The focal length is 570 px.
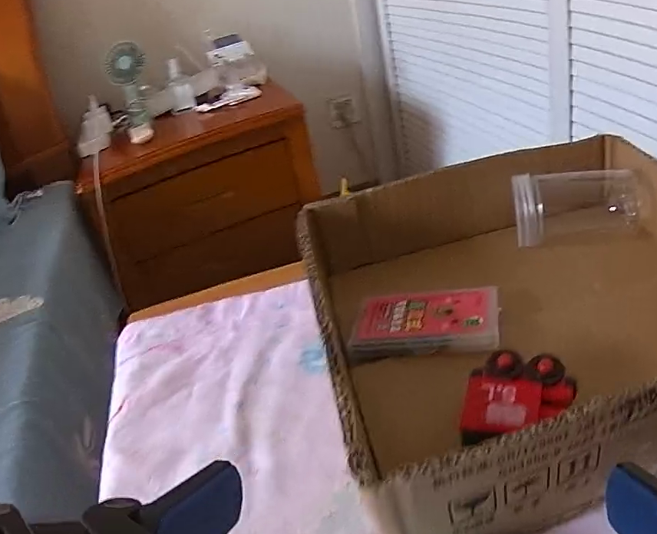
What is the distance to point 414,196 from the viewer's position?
0.410 m

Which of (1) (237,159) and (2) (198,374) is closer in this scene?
(2) (198,374)

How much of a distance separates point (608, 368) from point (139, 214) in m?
0.988

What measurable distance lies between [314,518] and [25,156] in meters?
1.155

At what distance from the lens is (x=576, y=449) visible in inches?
7.99

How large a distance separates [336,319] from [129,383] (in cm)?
15.9

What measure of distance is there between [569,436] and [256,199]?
1030 millimetres

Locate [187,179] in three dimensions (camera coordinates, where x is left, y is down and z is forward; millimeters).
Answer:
(280, -174, 1103)

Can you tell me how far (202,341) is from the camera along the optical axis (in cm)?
41.6

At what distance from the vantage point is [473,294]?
1.136 feet

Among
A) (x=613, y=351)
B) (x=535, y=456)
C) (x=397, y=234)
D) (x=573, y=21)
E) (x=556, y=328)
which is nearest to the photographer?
(x=535, y=456)

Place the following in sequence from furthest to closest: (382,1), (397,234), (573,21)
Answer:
(382,1)
(573,21)
(397,234)

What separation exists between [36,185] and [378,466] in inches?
44.75

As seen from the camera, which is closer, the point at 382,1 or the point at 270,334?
the point at 270,334

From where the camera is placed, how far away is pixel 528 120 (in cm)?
94.8

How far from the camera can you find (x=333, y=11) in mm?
1425

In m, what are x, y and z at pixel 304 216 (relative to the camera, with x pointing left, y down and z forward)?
(0.017, -0.034, 0.385)

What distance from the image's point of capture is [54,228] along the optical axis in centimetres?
94.3

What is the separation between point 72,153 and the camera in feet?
3.849

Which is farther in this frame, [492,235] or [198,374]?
[492,235]

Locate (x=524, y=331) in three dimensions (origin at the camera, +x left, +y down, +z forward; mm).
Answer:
(-117, 38, 327)

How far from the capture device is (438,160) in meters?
1.398

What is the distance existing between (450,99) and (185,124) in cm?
57.5
